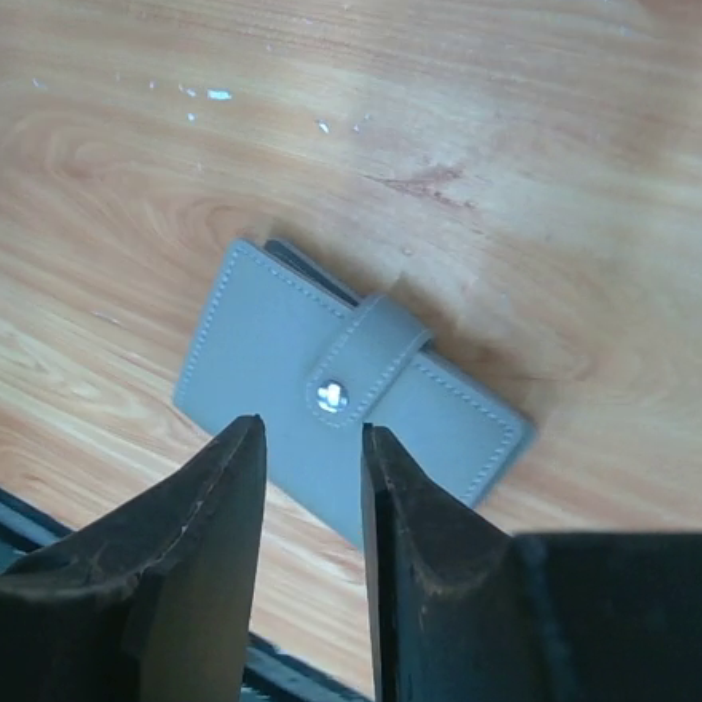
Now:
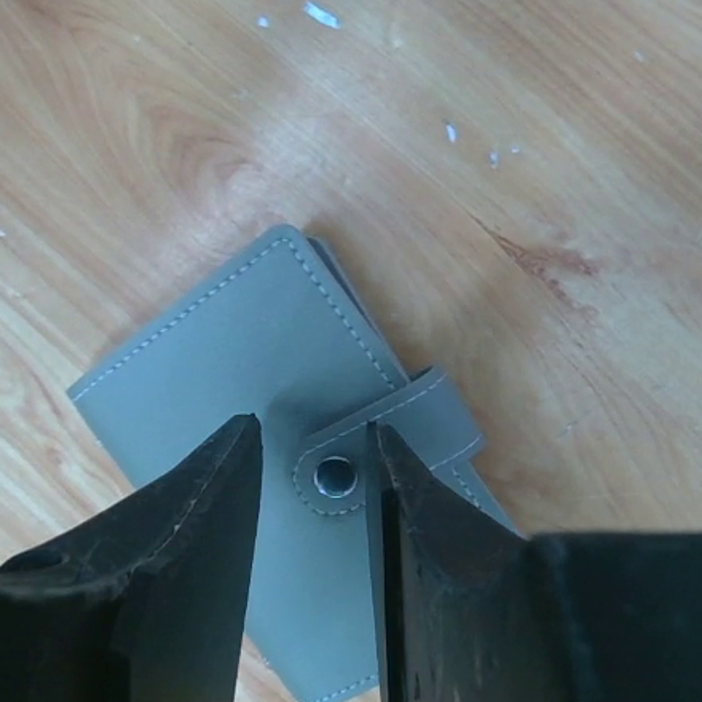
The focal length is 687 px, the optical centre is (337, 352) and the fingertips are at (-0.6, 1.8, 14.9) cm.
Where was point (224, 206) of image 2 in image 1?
[219, 243]
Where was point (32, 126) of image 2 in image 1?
[105, 245]
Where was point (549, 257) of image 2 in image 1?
[425, 178]
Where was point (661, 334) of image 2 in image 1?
[529, 195]
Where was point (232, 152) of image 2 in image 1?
[209, 207]
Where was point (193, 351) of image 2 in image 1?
[227, 346]
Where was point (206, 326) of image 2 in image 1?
[228, 328]
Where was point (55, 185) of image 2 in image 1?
[130, 277]
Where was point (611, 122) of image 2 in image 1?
[417, 64]
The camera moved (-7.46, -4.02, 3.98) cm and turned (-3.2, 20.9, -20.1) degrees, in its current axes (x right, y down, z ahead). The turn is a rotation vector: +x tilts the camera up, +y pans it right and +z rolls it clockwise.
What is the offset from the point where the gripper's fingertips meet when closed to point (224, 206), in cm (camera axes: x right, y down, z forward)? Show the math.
In image 1: (219, 243)
Lens distortion: small
With the camera's turn undone = (219, 243) rotated by (3.2, -20.9, 20.1) degrees = (-5, 100)
Shift in x = -5 − 224 = -229 px
Pixels from centre = -5 − 337 = -342 px
Depth = (focal length × move right − pixels from centre × move ahead) ÷ shift = (687 × (-7.46) − (-342) × 3.98) ÷ (-229) = (-5125.02 − (-1361.16)) ÷ (-229) = -3763.86 ÷ (-229) = 16.4 cm
Right of the camera = (x − centre x) × depth ÷ focal length = (224 − 337) × 16.4 ÷ 687 = -2.7 cm
Down from the camera = (y − centre y) × depth ÷ focal length = (206 − 352) × 16.4 ÷ 687 = -3.5 cm
Offset = (right, down, depth) − fingertips = (-2.7, -3.5, 16.4) − (-0.6, 1.8, 14.9) = (-2.1, -5.3, 1.5) cm
Between the fingers? no
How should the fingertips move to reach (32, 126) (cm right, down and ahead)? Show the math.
In image 1: (105, 245)
Lens distortion: small
With the camera's turn undone = (105, 245) rotated by (3.2, -20.9, 20.1) degrees = (-154, 38)
Shift in x = -154 − 32 = -186 px
Pixels from centre = -154 − 337 = -491 px
Depth = (focal length × move right − pixels from centre × move ahead) ÷ shift = (687 × (-7.46) − (-491) × 3.98) ÷ (-186) = (-5125.02 − (-1954.18)) ÷ (-186) = -3170.84 ÷ (-186) = 17.0 cm
Right of the camera = (x − centre x) × depth ÷ focal length = (32 − 337) × 17.0 ÷ 687 = -7.5 cm
Down from the camera = (y − centre y) × depth ÷ focal length = (126 − 352) × 17.0 ÷ 687 = -5.6 cm
Offset = (right, down, depth) − fingertips = (-7.5, -5.6, 17.0) − (-0.6, 1.8, 14.9) = (-6.9, -7.4, 2.1) cm
Between the fingers? no
